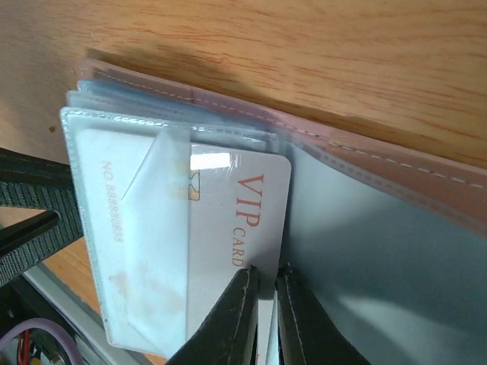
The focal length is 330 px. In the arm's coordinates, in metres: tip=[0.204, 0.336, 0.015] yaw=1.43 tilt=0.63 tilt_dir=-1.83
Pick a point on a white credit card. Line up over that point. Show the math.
White credit card: at (172, 229)
Spot straight below the gripper: (268, 285)
Offset right in the image ≈ -0.025 m
Offset up in the image ≈ 0.015 m
Image right, in the arm's axes = (cos(yaw), sin(yaw)) = (cos(1.43), sin(1.43)) = (0.140, 0.990)
Image up, in the arm's axes = (-sin(yaw), cos(yaw)) = (-0.990, 0.140)
Move = offset right × image right + offset up × image up = -0.025 × (0.140, 0.990) + 0.015 × (-0.990, 0.140) = (-0.018, -0.023) m
Goal = tip + move = (0.204, 0.336) + (-0.018, -0.023) = (0.186, 0.313) m
Distance to move = √((-0.018)² + (-0.023)²) = 0.029 m
Already lined up (within 0.02 m)? 0.029 ≥ 0.02, so no
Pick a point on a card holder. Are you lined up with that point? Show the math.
Card holder: at (413, 244)
Spot straight below the gripper: (268, 285)
Offset right in the image ≈ 0.035 m
Offset up in the image ≈ 0.024 m
Image right, in the arm's axes = (cos(yaw), sin(yaw)) = (cos(1.43), sin(1.43)) = (0.140, 0.990)
Image up, in the arm's axes = (-sin(yaw), cos(yaw)) = (-0.990, 0.140)
Move = offset right × image right + offset up × image up = 0.035 × (0.140, 0.990) + 0.024 × (-0.990, 0.140) = (-0.019, 0.038) m
Goal = tip + move = (0.204, 0.336) + (-0.019, 0.038) = (0.185, 0.374) m
Distance to move = √((-0.019)² + 0.038²) = 0.042 m
Lined up (within 0.02 m)? 0.042 ≥ 0.02, so no
